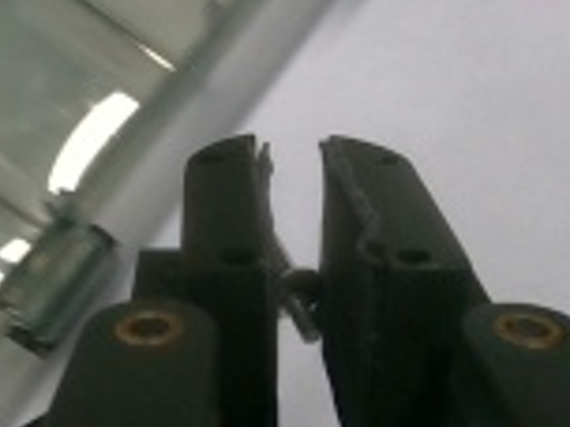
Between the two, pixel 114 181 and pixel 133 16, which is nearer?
pixel 114 181

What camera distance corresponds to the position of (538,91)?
0.210 m

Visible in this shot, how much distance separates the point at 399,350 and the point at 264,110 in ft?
0.375

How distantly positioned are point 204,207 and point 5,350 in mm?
91

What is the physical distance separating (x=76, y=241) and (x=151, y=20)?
58 millimetres

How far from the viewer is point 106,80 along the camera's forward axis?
18.9cm

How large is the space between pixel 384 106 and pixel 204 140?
0.045m

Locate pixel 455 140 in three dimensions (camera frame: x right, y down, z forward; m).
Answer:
(0.041, -0.017, 0.202)

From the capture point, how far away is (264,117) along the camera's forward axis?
0.637 ft

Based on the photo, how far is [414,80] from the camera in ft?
0.668

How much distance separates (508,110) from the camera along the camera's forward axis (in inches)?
8.15

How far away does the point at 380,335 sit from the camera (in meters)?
0.088

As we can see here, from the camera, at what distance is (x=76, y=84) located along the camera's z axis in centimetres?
18.7

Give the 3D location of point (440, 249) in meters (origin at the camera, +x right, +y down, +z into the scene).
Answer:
(0.017, 0.004, 0.092)

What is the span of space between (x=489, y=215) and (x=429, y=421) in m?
0.115

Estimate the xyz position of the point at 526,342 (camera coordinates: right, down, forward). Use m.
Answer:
(0.024, 0.013, 0.080)

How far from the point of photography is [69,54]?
18.9cm

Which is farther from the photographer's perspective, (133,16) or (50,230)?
(133,16)

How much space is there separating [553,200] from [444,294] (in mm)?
126

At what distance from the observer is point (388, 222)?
0.096m

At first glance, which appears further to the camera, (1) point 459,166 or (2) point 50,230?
(1) point 459,166
